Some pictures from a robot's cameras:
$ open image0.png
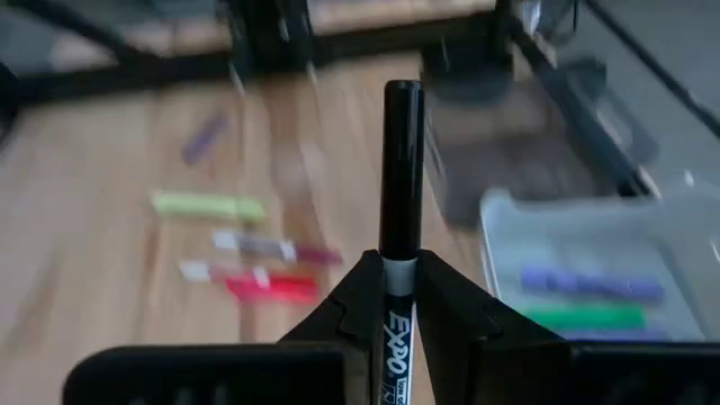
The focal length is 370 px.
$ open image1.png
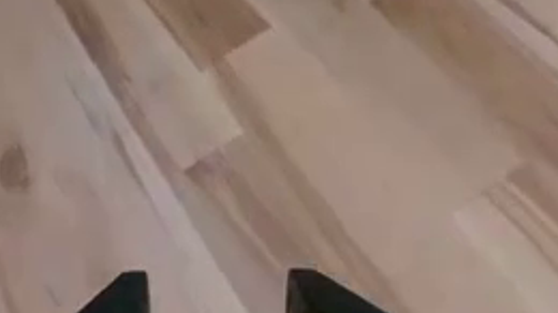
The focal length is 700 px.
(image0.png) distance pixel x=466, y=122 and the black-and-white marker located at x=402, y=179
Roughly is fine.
0.40m.
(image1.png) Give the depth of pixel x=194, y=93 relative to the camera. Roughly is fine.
0.35m.
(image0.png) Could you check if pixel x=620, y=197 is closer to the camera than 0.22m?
No.
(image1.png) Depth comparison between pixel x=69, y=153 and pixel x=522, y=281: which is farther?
Pixel x=69, y=153.
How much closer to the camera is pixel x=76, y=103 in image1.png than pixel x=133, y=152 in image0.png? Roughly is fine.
0.10m.
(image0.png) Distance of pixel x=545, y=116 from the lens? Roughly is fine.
0.46m.
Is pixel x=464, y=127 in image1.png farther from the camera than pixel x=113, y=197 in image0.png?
No.
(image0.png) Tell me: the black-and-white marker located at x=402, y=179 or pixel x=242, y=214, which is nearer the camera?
The black-and-white marker located at x=402, y=179.
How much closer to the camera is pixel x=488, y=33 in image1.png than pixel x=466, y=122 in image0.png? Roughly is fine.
0.12m.
